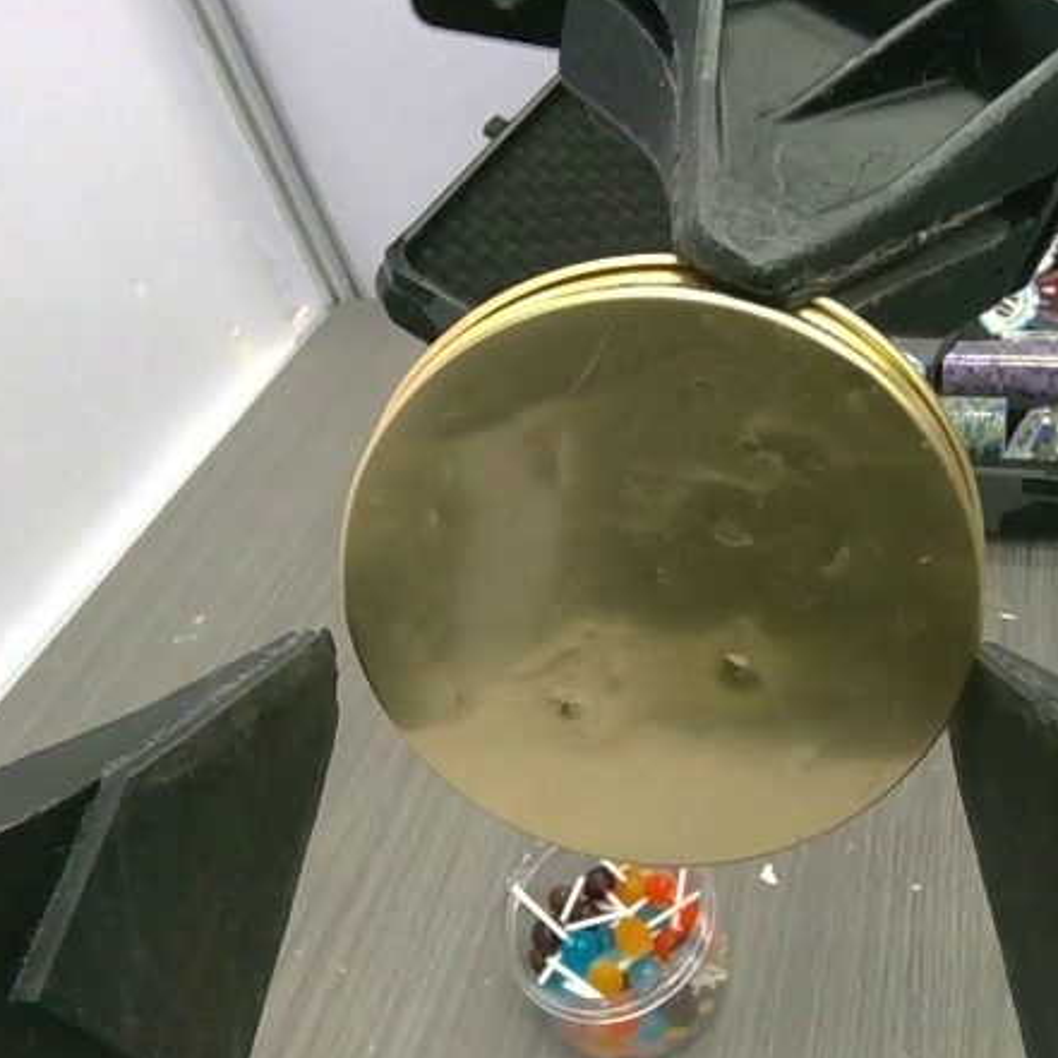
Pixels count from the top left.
A grasp on the gold lid @ (668, 517) requires a jaw opening of about 80 millimeters.
